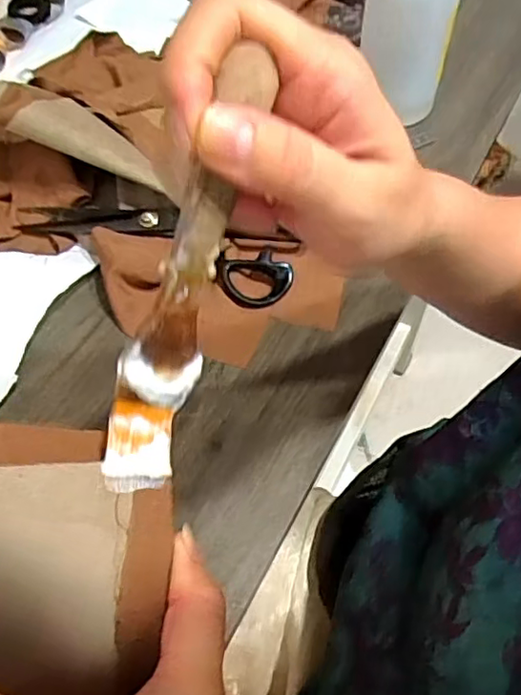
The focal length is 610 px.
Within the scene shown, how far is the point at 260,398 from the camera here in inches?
17.04

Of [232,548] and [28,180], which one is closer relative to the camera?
[232,548]

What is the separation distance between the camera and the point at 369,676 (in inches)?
12.67

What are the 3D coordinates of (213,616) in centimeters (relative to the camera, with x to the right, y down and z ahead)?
(-1.6, 8.8, 19.2)

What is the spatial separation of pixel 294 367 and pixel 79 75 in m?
0.401

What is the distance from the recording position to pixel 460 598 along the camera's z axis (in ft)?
0.817

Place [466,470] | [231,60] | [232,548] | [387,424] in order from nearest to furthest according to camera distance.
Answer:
[231,60]
[466,470]
[232,548]
[387,424]

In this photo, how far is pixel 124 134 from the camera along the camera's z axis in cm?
52.8

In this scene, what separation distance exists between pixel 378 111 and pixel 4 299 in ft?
1.220

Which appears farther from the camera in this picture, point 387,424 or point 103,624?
point 387,424

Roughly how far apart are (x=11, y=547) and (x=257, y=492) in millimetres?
221

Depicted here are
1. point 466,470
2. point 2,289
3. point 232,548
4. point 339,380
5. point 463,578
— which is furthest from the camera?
point 2,289

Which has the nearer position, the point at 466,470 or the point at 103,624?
the point at 103,624

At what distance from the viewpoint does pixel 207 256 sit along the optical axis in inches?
7.80

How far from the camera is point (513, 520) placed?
0.799 feet

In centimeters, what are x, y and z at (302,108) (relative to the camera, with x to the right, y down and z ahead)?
(1.3, -7.3, 19.4)

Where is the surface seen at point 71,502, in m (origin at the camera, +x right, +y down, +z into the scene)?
(-0.063, 0.052, 0.198)

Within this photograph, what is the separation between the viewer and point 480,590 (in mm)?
242

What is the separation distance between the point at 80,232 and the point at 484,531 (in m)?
0.393

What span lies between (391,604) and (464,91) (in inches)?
21.00

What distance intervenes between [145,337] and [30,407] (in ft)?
0.878

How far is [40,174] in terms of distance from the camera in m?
0.526

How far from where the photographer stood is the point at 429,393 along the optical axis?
1.258 metres
